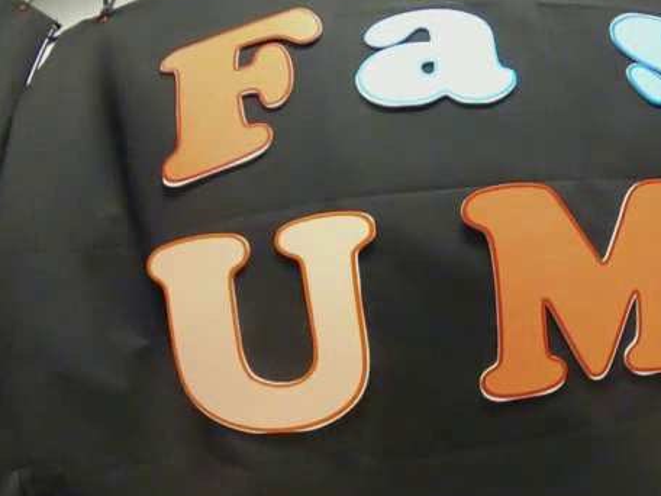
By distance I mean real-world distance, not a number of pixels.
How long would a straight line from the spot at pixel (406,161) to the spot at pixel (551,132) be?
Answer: That's roughly 218 mm.
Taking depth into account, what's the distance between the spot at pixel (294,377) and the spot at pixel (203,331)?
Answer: Approximately 154 mm.
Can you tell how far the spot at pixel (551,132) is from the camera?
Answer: It's 605 mm away.
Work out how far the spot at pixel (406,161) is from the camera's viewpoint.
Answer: 635 mm or so.
